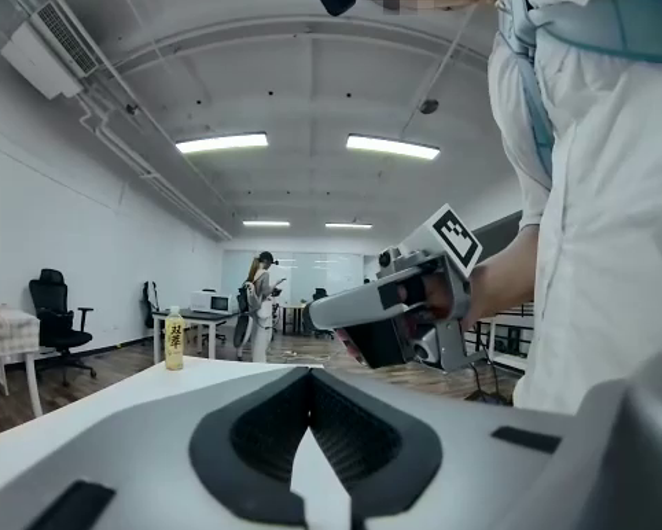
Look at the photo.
I want to know how far pixel <258, 177> is from the camera. Roughly is fine. Reply in plain English.
Answer:
About 4.4m.
Can you tell me whether pixel <295, 150> or pixel <312, 192> is closer to the camera? Reply in plain English.
Answer:
Pixel <295, 150> is nearer the lens.
how much further is pixel <269, 239> than pixel <150, 286> from the cam
Roughly is fine. Reply in plain English.
Answer:
That's about 3.0m.
Compute the depth of pixel <271, 96> in camera coordinates. Roughly is fine. Reply in plain English.
Answer:
Pixel <271, 96> sits about 2.3m away.
How far into the scene is pixel <316, 95>, counting from the camera? Roughly is fine. Reply in plain English.
Answer:
Approximately 2.4m.
how far between pixel <271, 96> and pixel <269, 239>
Roughly is fine. Reply in plain English.
Answer:
Around 4.0m.
